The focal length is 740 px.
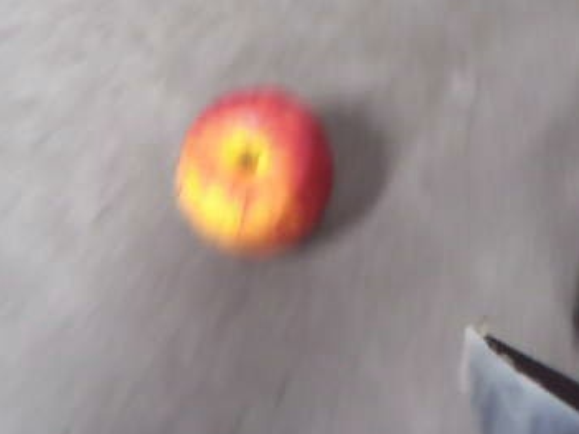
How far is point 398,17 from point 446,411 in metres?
0.201

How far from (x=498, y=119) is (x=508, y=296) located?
8.5 centimetres

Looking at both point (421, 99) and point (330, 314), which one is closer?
point (330, 314)

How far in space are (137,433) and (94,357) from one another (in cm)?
4.7

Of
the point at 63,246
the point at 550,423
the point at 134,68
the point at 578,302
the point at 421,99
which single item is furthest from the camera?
the point at 134,68

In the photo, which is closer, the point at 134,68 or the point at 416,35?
the point at 416,35

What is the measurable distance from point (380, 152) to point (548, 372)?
0.260 m

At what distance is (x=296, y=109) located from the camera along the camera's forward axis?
0.335m

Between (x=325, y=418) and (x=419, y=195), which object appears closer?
(x=325, y=418)

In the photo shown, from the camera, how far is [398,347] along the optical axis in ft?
1.114

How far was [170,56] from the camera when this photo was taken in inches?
17.06

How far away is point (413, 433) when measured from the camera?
0.325 m

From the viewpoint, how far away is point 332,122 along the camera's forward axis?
38.6 cm

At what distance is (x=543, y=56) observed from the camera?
36.4cm

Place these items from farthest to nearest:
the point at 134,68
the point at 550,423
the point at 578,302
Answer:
1. the point at 134,68
2. the point at 578,302
3. the point at 550,423

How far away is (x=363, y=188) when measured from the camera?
0.369 metres

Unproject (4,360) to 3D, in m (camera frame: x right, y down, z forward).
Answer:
(-0.154, 0.078, 0.392)

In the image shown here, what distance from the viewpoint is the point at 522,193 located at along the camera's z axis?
0.346 m

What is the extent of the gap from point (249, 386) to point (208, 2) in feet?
0.745

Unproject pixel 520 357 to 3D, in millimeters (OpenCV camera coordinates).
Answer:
(37, 23, 125)

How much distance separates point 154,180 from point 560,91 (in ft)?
0.682

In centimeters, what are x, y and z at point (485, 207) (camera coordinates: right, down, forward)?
(8.9, -0.5, 34.9)

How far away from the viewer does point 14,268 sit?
0.412 m
